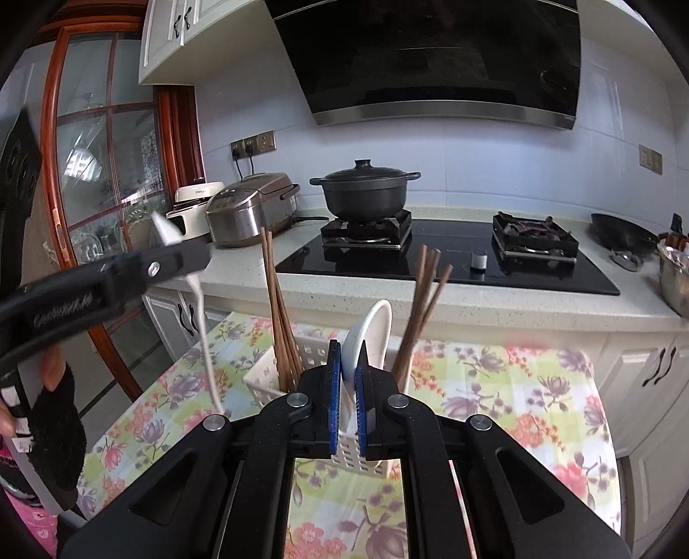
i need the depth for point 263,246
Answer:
10.5 in.
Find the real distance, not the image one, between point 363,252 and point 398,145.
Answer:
19.2 in.
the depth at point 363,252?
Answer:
25.3 in.
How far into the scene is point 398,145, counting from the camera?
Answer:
33.3 in.
